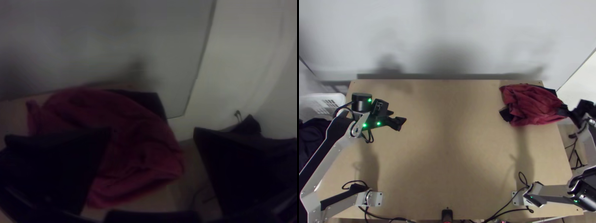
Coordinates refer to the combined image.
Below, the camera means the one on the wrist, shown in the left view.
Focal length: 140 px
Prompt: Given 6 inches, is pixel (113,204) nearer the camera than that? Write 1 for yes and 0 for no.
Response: 0

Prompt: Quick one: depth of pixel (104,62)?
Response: About 47.5 centimeters.

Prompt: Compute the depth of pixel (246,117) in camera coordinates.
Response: I'd say 121.2 centimeters.

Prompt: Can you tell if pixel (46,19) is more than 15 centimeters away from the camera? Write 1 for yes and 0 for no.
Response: 1

